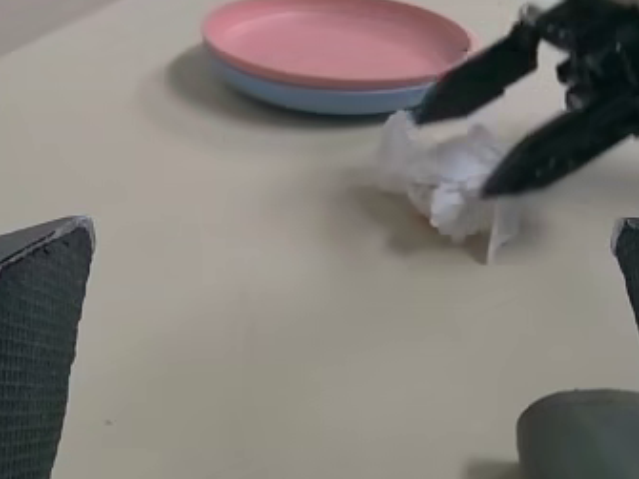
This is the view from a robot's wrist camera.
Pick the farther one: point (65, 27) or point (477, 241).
point (65, 27)
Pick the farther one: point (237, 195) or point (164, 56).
point (164, 56)
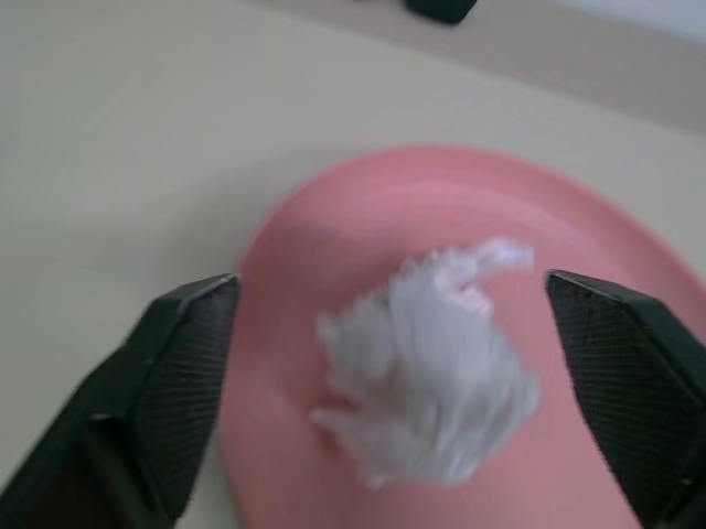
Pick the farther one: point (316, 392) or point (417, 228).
point (417, 228)
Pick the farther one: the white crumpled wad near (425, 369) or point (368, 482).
the white crumpled wad near (425, 369)
